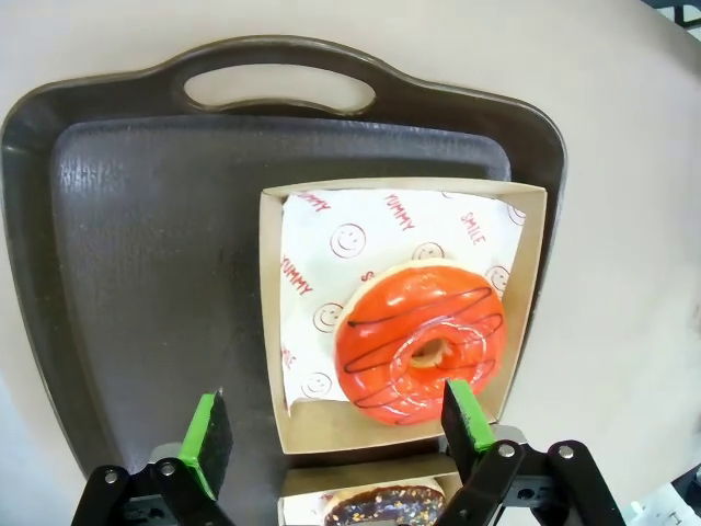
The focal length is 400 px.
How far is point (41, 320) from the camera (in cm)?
17.8
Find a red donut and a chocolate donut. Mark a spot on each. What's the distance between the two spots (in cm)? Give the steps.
Red donut: at (422, 343), depth ~ 17.8 cm
Chocolate donut: at (383, 507), depth ~ 23.9 cm
Difference across the image ~ 12.9 cm
Depth difference = 23.9 - 17.8 = 6.1 cm
Total distance = sqrt(difference across the image**2 + depth difference**2) = sqrt(12.9**2 + 6.1**2) = 14.3 cm
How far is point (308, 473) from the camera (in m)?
0.250
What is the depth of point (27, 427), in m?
0.219
